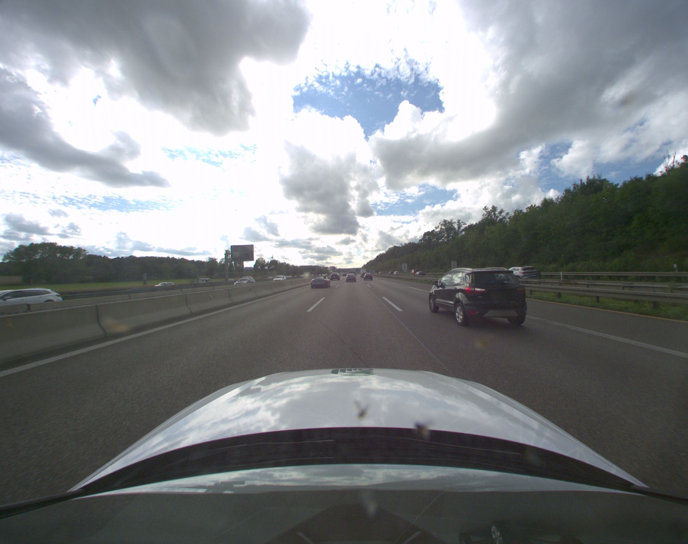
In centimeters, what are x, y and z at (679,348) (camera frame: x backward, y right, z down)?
(-483, 620, 145)

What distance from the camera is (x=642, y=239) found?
23.1 m

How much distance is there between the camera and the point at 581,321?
25.0 ft

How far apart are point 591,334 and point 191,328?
10.3 m

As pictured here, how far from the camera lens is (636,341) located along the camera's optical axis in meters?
5.31

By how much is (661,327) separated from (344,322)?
330 inches

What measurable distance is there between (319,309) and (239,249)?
50.1m

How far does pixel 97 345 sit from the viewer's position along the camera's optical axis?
5.79 meters

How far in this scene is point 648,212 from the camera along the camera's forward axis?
75.8 ft

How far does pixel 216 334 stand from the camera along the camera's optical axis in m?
6.65

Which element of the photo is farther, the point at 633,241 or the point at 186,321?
the point at 633,241

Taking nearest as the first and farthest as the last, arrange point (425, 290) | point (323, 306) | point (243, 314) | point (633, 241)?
1. point (243, 314)
2. point (323, 306)
3. point (425, 290)
4. point (633, 241)

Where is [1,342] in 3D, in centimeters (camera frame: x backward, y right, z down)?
(-477, -643, 132)

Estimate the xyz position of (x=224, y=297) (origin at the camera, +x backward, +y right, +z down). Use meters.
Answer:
(-13.13, -6.34, 1.38)

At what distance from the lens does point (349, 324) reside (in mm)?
7561

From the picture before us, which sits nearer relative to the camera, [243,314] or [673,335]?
[673,335]

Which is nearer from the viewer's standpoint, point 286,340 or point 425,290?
point 286,340

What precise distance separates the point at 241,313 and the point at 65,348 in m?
5.03

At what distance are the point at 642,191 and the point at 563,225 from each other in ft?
26.9

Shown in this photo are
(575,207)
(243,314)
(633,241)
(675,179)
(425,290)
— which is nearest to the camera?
(243,314)

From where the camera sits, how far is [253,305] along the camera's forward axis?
42.6 feet

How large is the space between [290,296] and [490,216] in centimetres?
6853

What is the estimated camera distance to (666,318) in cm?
789
